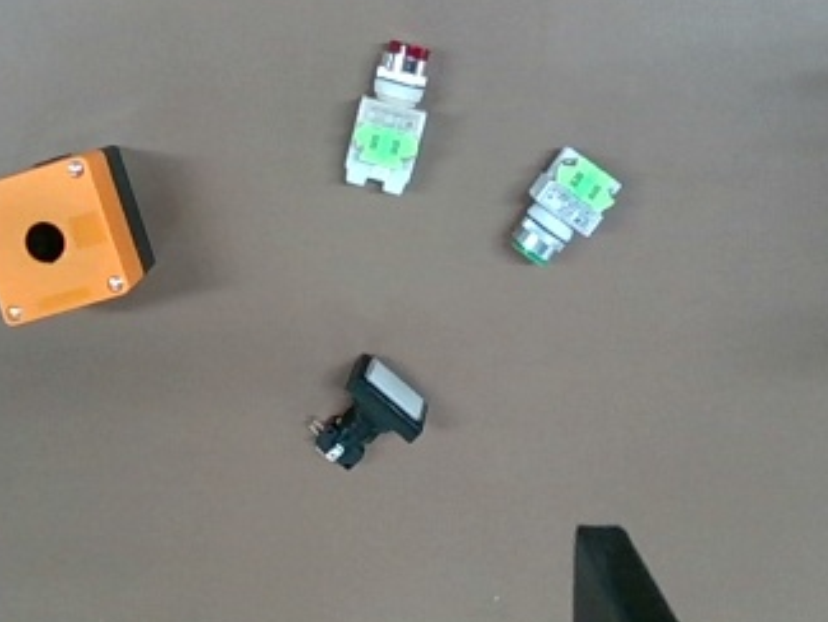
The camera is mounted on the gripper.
<question>how should u move the fingers to reach the button at (388, 121) (side, height, depth)
(1) right by 3.0 cm, down by 6.1 cm and forward by 38.2 cm
(2) left by 3.0 cm, up by 6.1 cm and forward by 38.2 cm
(3) left by 3.0 cm, down by 6.1 cm and forward by 38.2 cm
(4) right by 3.0 cm, up by 6.1 cm and forward by 38.2 cm</question>
<answer>4</answer>
